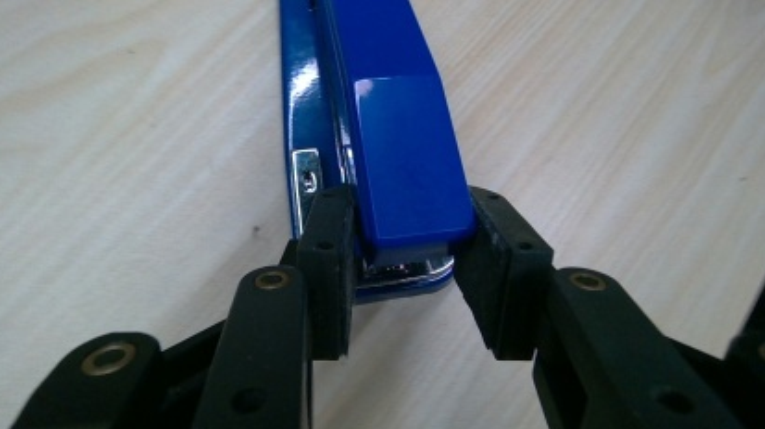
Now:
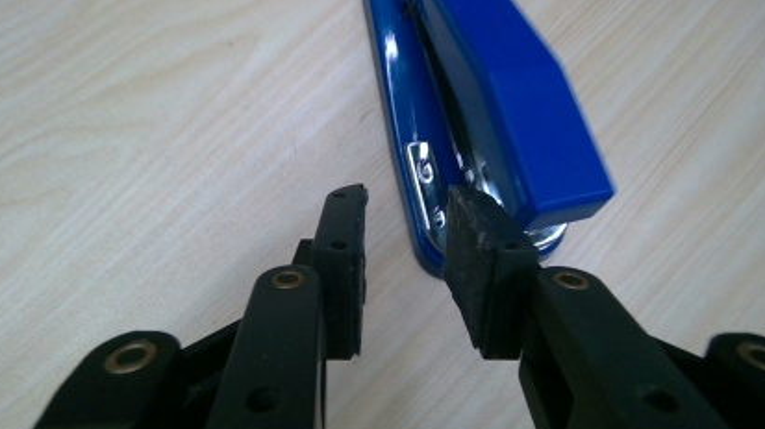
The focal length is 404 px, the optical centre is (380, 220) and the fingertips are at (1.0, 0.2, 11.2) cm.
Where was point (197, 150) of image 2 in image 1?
[96, 178]
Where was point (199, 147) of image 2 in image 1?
[98, 173]
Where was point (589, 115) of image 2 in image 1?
[532, 117]
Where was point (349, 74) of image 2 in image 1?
[270, 83]
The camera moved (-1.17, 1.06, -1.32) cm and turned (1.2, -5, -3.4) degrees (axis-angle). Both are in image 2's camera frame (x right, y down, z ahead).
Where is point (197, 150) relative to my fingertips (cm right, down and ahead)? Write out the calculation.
Match in image 1: (96, 178)
Lens distortion: small
With the camera's turn undone = (96, 178) rotated by (-1.2, 5, 3.4) degrees = (149, 174)
Disparity in x = 149 - 197 = -48 px
Pixels from centre = 149 - 380 = -231 px
Depth = (focal length * move right - pixels from centre * move ahead) / disparity = (404 * (-1.17) - (-231) * (-1.32)) / (-48) = (-472.68 - 304.92) / (-48) = -777.6 / (-48) = 16.2 cm
Right of the camera = (x - centre x) * depth / focal length = (197 - 380) * 16.2 / 404 = -7.3 cm
Down from the camera = (y - centre y) * depth / focal length = (150 - 220) * 16.2 / 404 = -2.8 cm
Offset = (right, down, depth) - fingertips = (-7.3, -2.8, 16.2) - (1.0, 0.2, 11.2) = (-8.3, -3.0, 5.0) cm
Between the fingers? no
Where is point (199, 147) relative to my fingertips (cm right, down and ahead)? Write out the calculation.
Match in image 1: (98, 173)
Lens distortion: small
With the camera's turn undone = (98, 173) rotated by (-1.2, 5, 3.4) degrees = (151, 169)
Disparity in x = 151 - 199 = -48 px
Pixels from centre = 151 - 380 = -229 px
Depth = (focal length * move right - pixels from centre * move ahead) / disparity = (404 * (-1.17) - (-229) * (-1.32)) / (-48) = (-472.68 - 302.28) / (-48) = -774.96 / (-48) = 16.1 cm
Right of the camera = (x - centre x) * depth / focal length = (199 - 380) * 16.1 / 404 = -7.2 cm
Down from the camera = (y - centre y) * depth / focal length = (147 - 220) * 16.1 / 404 = -2.9 cm
Offset = (right, down, depth) - fingertips = (-7.2, -2.9, 16.1) - (1.0, 0.2, 11.2) = (-8.2, -3.1, 4.9) cm
Between the fingers? no
